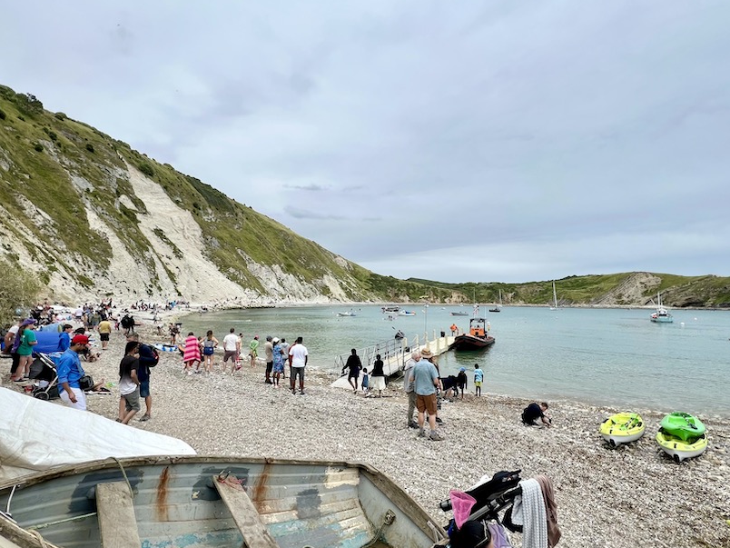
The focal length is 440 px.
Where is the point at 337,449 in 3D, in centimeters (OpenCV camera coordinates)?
(-70, 443, 1125)

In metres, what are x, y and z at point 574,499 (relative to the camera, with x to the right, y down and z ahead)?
(4.39, 4.72, 9.33)

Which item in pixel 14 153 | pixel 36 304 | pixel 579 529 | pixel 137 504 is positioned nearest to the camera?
pixel 137 504

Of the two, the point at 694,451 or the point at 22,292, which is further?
the point at 22,292

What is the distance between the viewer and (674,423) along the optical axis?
43.3 ft

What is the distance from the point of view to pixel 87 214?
67169 mm

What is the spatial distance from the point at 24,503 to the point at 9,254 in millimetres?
48125

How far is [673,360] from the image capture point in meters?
39.9

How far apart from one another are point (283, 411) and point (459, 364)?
24632 millimetres

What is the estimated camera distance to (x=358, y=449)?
11.3 metres

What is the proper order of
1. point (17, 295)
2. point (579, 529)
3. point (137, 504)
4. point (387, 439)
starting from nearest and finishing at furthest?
1. point (137, 504)
2. point (579, 529)
3. point (387, 439)
4. point (17, 295)

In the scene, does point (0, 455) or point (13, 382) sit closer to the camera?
point (0, 455)

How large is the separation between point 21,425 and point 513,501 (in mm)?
6111

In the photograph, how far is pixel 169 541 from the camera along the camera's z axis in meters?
5.21

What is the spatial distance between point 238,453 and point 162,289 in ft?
236

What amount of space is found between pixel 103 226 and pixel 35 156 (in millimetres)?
14447

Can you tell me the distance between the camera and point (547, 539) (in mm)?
5182

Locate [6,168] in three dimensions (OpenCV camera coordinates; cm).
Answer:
(-4657, -1367, 5784)

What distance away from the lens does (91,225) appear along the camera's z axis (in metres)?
66.1

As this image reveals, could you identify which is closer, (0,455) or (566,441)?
(0,455)

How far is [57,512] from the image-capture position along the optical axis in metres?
4.60

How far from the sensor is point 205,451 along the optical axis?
1065 centimetres

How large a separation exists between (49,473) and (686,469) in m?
14.4
